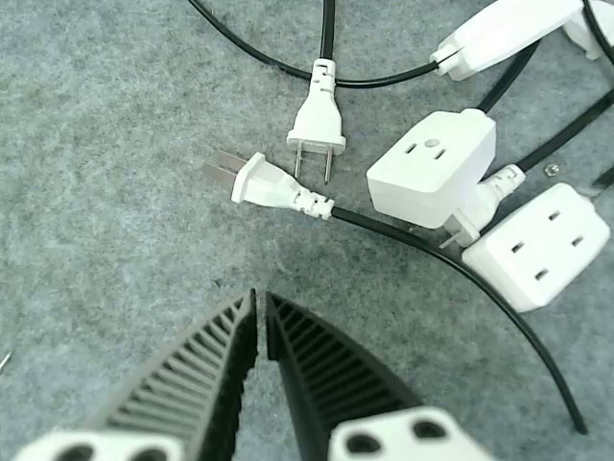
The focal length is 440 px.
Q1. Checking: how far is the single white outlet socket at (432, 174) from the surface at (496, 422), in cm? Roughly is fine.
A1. About 8 centimeters, straight-line.

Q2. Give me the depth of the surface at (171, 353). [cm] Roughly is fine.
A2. Roughly 10 centimeters from the viewpoint.

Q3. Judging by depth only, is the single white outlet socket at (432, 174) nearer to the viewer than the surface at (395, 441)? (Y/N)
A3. N

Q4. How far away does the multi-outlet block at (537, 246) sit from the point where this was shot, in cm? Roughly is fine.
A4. The camera is 13 centimeters from the multi-outlet block at (537, 246).

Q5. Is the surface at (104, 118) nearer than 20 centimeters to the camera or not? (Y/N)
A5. Y

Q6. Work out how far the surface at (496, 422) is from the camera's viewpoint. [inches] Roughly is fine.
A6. Somewhere near 5 inches.

